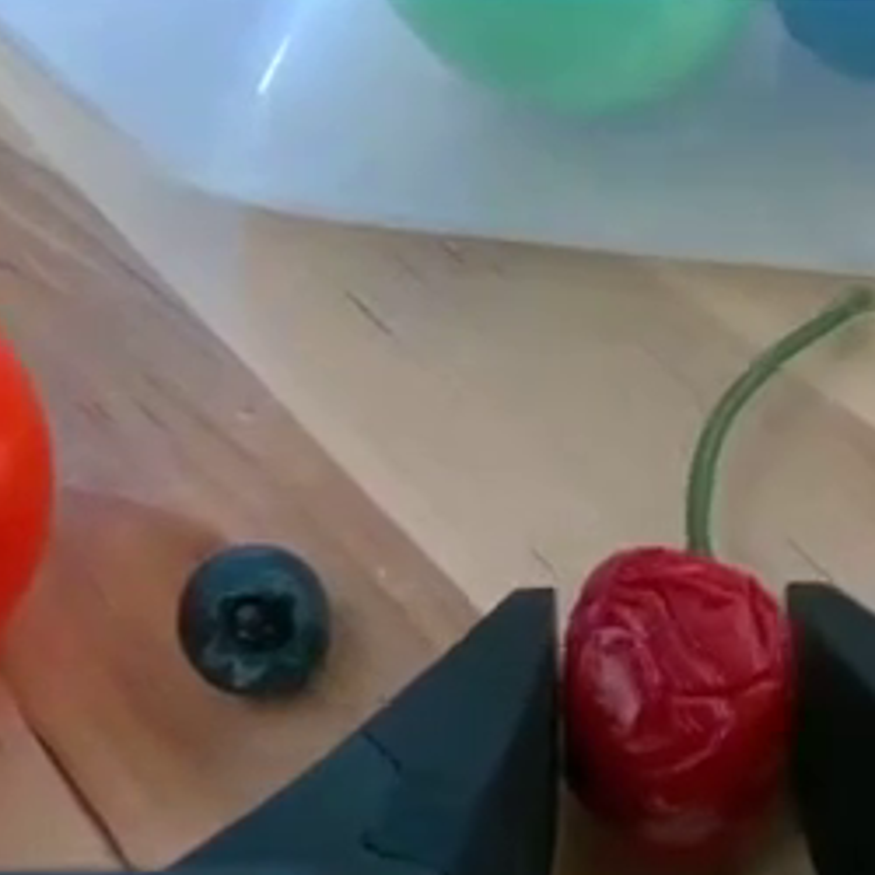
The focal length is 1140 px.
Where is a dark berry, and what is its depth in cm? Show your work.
Location: (253, 600)
Edges: (180, 621), (327, 621)
Span in pixels = 327 - 180 = 147 px
Actual span ≈ 1.5 cm
Depth = focal length · actual span / span in pixels = 1140 · 1.5 / 147 = 11.6 cm
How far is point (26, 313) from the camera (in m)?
0.156
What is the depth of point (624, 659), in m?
0.094
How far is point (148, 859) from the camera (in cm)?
11.2
